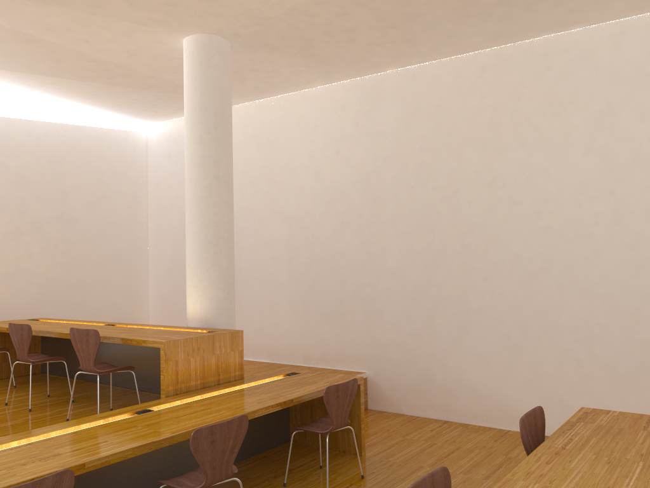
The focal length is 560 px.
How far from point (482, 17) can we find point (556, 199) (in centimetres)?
162

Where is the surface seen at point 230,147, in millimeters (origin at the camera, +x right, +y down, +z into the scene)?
(-847, -870, 5059)

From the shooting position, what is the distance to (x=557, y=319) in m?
4.75

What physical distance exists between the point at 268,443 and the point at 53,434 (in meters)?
1.91

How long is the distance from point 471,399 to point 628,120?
107 inches

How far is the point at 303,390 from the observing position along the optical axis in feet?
13.0

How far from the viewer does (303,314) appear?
6.37 metres

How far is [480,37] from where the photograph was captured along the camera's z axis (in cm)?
493

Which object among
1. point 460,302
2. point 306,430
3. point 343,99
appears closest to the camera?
point 306,430

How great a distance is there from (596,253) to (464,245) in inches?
44.3

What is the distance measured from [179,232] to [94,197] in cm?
118

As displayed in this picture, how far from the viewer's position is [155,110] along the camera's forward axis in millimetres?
7383

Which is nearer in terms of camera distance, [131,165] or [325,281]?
[325,281]

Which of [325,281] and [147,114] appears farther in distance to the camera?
[147,114]

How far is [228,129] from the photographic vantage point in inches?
198

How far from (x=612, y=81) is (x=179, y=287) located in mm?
5641

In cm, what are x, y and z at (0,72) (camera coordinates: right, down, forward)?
(-339, -179, 588)

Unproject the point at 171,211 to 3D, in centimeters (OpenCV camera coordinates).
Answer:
(-214, -45, 782)

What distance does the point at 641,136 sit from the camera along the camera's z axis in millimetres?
4401

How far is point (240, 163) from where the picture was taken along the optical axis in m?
7.03

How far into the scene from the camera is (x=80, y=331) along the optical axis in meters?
4.06

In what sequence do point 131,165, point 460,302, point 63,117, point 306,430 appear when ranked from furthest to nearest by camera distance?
point 131,165 → point 63,117 → point 460,302 → point 306,430

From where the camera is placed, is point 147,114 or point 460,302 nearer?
point 460,302
